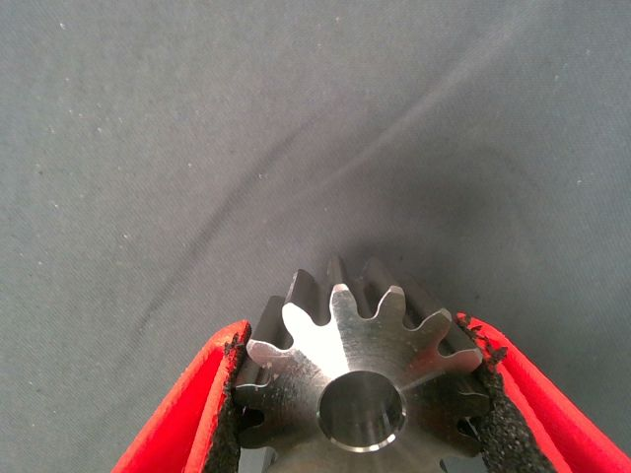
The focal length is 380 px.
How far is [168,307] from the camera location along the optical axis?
0.151 metres

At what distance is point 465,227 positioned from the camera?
0.459 feet

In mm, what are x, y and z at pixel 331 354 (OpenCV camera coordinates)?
(2, 23, 71)

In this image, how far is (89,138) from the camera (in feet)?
0.434

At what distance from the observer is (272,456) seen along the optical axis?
0.076m

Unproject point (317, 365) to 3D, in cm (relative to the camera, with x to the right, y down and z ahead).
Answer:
(-0.1, 2.5, 7.2)

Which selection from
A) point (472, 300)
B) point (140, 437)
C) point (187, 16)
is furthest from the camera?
point (472, 300)

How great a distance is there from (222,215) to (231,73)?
49 mm

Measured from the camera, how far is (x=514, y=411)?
0.221ft

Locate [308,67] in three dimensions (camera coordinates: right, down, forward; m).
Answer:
(-0.004, -0.054, 0.125)

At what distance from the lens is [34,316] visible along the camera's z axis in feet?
0.494

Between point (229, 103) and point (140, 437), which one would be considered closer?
point (140, 437)

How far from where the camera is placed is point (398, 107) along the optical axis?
12.8cm

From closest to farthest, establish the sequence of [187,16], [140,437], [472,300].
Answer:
[140,437] → [187,16] → [472,300]

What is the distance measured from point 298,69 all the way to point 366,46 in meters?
0.024

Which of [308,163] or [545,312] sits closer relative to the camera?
[308,163]

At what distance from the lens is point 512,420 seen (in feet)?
0.221

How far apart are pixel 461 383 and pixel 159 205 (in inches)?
4.56

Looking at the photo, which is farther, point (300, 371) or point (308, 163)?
point (308, 163)

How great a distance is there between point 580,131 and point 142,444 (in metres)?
0.162

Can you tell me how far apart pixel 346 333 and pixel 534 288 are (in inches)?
4.34

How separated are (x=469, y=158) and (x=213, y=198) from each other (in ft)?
0.307

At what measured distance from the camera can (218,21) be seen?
0.125 m
